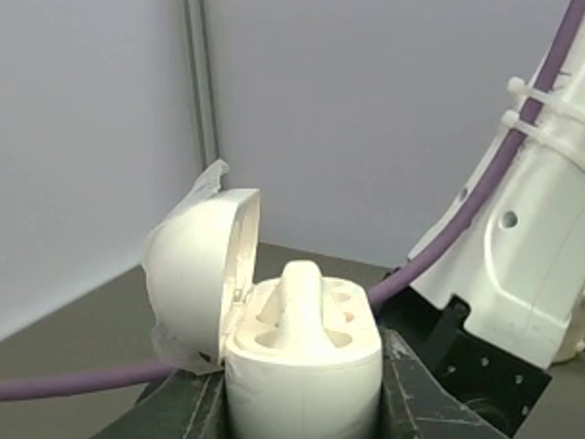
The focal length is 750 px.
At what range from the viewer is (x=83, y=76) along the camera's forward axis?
90.1cm

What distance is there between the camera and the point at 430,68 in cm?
87.9

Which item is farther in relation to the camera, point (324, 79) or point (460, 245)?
point (324, 79)

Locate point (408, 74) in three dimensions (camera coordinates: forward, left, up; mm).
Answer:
(896, -138, 171)

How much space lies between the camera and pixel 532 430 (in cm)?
61.0

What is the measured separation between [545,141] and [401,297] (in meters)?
0.088

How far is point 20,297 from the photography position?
0.867 metres

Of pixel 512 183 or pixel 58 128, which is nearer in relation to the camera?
pixel 512 183

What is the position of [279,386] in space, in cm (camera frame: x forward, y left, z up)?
(10.4, 0.2, -2.3)

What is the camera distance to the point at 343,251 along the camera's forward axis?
1.035m

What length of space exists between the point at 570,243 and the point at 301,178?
74.3 centimetres

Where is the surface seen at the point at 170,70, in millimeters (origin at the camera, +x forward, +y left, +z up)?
(1024, 164, 200)

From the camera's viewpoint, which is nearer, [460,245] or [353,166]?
[460,245]

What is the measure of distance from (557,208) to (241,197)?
0.206m

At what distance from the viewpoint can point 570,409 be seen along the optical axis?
635 mm

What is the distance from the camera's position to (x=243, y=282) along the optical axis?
0.415 ft

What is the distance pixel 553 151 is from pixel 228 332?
0.714 feet

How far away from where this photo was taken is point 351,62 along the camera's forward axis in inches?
36.83

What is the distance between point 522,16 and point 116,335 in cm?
55.2

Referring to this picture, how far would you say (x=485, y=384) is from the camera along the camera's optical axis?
0.977 ft

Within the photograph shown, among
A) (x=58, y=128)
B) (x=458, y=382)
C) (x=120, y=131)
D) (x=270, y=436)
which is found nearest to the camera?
(x=270, y=436)

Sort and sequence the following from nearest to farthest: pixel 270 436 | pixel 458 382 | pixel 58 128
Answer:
pixel 270 436
pixel 458 382
pixel 58 128

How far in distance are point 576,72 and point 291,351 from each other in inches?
9.35
